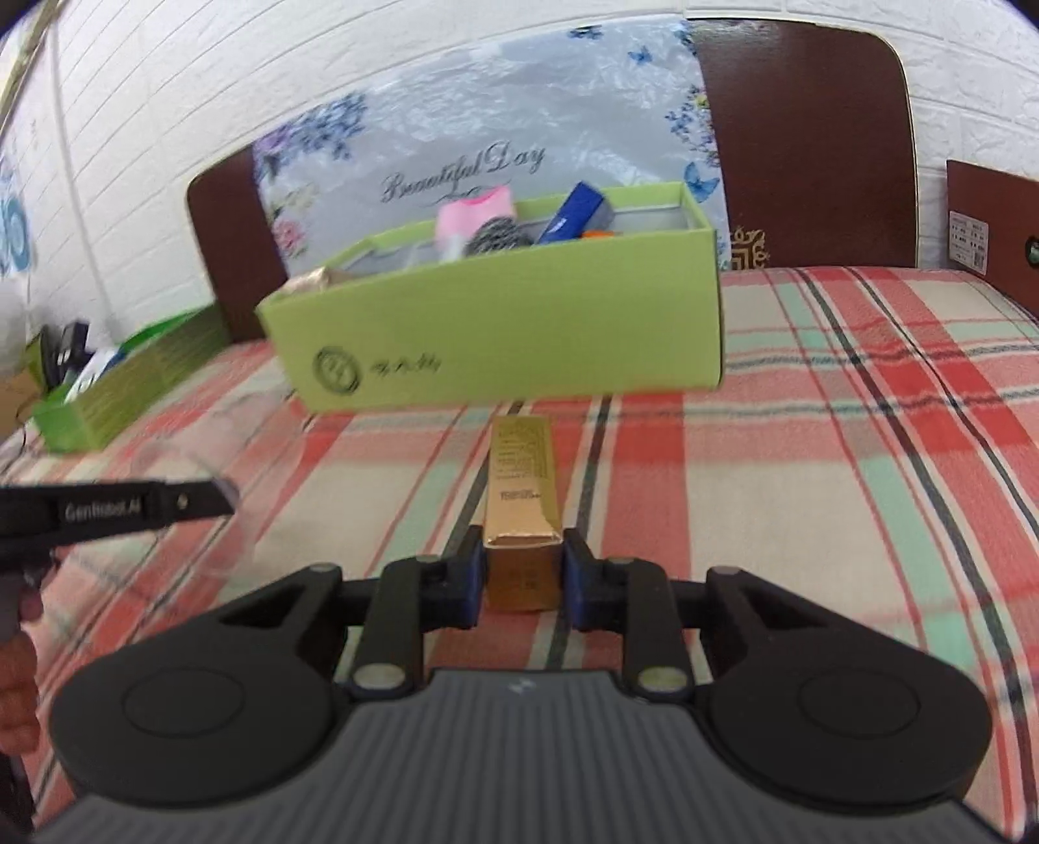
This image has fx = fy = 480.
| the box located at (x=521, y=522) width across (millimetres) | 21 |
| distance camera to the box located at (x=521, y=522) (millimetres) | 130 |
